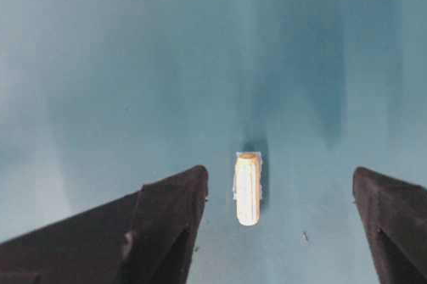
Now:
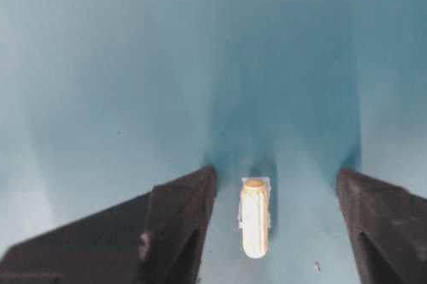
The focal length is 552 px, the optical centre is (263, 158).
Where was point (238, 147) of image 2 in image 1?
[233, 123]
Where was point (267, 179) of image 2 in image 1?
[259, 153]
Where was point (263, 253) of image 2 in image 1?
[255, 222]
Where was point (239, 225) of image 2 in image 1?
[234, 197]
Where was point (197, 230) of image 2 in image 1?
on the gripper
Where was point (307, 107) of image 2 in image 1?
[296, 87]
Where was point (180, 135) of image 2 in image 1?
[181, 111]
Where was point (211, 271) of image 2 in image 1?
[208, 240]
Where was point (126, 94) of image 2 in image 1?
[133, 73]
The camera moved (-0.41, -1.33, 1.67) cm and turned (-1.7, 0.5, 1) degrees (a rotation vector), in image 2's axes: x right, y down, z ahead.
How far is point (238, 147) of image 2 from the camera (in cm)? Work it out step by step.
In image 1: (233, 123)
Lens distortion: small
Corrected for the turn = (233, 123) rotated by (1.7, -0.5, -1) degrees = (227, 107)
Shift in y = 107 - 147 = -40 px
Pixels from centre = 107 - 158 = -51 px
Depth = (focal length × move down - pixels from centre × move ahead) / shift = (552 × (-1.33) - (-51) × 1.67) / (-40) = (-734.16 - (-85.17)) / (-40) = -648.99 / (-40) = 16.2 cm
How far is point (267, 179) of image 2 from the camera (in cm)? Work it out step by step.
In image 1: (259, 153)
Lens distortion: small
Corrected for the turn = (259, 153) rotated by (1.7, -0.5, -1) degrees = (254, 137)
Shift in y = 137 - 179 = -42 px
Pixels from centre = 137 - 158 = -21 px
Depth = (focal length × move down - pixels from centre × move ahead) / shift = (552 × (-1.33) - (-21) × 1.67) / (-42) = (-734.16 - (-35.07)) / (-42) = -699.09 / (-42) = 16.6 cm
